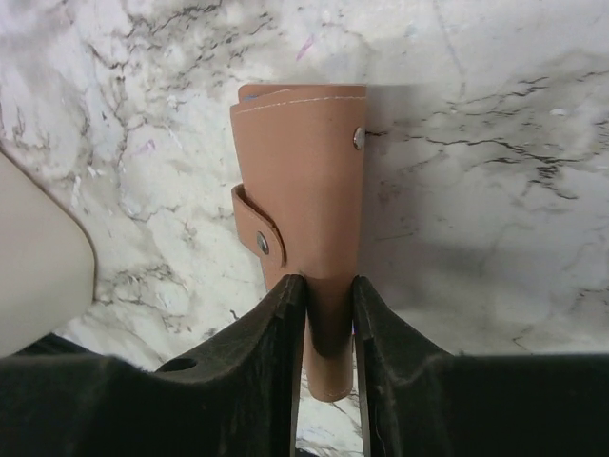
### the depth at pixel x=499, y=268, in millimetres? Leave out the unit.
142

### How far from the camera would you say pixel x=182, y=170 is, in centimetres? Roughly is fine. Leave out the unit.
22

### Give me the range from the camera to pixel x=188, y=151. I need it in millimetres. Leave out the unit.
214

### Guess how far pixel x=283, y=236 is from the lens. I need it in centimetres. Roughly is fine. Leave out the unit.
15

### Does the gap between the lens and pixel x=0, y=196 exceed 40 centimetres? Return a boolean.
false

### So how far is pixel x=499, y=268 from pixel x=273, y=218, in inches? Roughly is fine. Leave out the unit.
3

